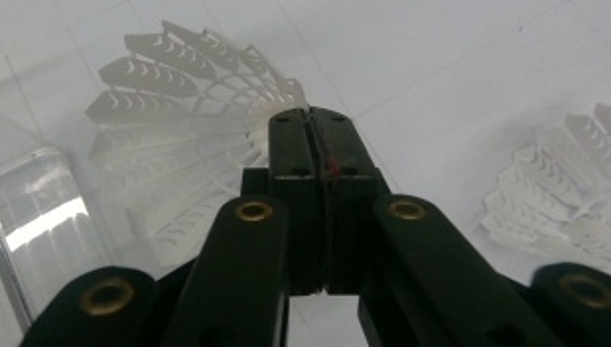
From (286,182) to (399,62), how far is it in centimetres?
12.9

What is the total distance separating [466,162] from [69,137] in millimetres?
170

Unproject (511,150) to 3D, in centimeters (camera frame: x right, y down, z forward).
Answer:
(8.8, -1.0, 18.8)

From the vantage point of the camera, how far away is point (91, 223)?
0.171 meters

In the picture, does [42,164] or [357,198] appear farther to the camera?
[42,164]

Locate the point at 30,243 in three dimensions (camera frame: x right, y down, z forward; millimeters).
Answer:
(-112, 28, 167)

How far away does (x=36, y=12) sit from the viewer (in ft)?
0.627

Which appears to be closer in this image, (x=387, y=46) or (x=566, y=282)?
(x=566, y=282)

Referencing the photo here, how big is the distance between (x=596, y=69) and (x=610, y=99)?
0.58 inches

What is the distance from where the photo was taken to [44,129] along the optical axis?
7.04 inches

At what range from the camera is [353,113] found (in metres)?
0.189

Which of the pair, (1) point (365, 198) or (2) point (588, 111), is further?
(2) point (588, 111)

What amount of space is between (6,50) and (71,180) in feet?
0.232

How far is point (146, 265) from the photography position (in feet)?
0.552

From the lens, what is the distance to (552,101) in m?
0.194

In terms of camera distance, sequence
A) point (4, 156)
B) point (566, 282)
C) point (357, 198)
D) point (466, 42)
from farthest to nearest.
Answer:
point (466, 42) → point (4, 156) → point (357, 198) → point (566, 282)

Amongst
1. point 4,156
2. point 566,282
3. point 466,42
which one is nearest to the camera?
point 566,282

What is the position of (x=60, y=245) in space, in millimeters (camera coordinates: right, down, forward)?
(-99, 29, 168)

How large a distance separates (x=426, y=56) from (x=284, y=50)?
64 millimetres

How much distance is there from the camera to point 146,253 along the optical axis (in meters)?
0.169

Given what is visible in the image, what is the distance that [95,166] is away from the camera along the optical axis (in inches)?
6.93

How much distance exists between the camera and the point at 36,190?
0.564ft

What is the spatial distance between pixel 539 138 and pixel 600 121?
2.6 cm
